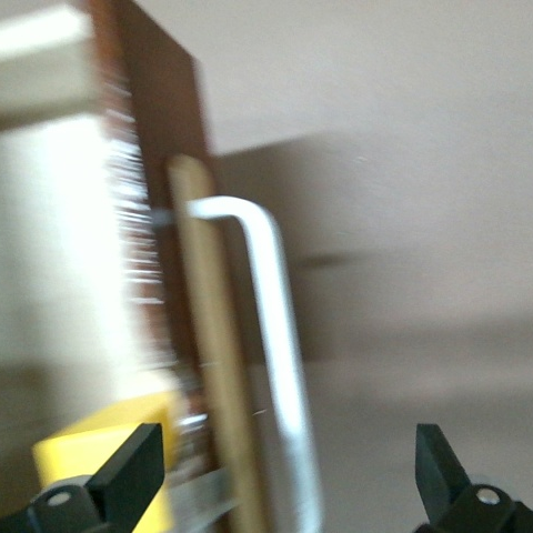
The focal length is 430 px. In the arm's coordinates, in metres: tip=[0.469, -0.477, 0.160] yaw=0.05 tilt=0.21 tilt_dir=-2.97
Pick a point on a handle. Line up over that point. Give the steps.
Handle: pixel (300, 433)
Where the gripper would land: (351, 326)
Gap right in the image ≈ -0.004 m
Gap up in the image ≈ -0.013 m
Image right, in the arm's axes = (cos(yaw), sin(yaw)) = (cos(0.05), sin(0.05)) = (0.999, 0.050)
Image up, in the arm's axes = (-sin(yaw), cos(yaw)) = (-0.050, 0.999)
Move = gap right × image right + gap up × image up = -0.004 × (0.999, 0.050) + (-0.013) × (-0.050, 0.999) = (-0.003, -0.013) m
Target = tip + move = (0.469, -0.477) + (-0.003, -0.013) = (0.466, -0.490) m
Length of the move = √((-0.003)² + (-0.013)²) = 0.013 m
Lined up before moving (within 0.02 m)? 0.013 < 0.02, so yes
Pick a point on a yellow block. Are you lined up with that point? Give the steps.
Yellow block: pixel (73, 452)
Where the gripper would land: (351, 326)
Gap right in the image ≈ -0.085 m
Gap up in the image ≈ -0.008 m
Image right, in the arm's axes = (cos(yaw), sin(yaw)) = (cos(0.05), sin(0.05)) = (0.999, 0.050)
Image up, in the arm's axes = (-sin(yaw), cos(yaw)) = (-0.050, 0.999)
Move = gap right × image right + gap up × image up = -0.085 × (0.999, 0.050) + (-0.008) × (-0.050, 0.999) = (-0.085, -0.012) m
Target = tip + move = (0.469, -0.477) + (-0.085, -0.012) = (0.384, -0.489) m
Length of the move = √((-0.085)² + (-0.012)²) = 0.086 m
Lined up (within 0.02 m)? 0.086 ≥ 0.02, so no
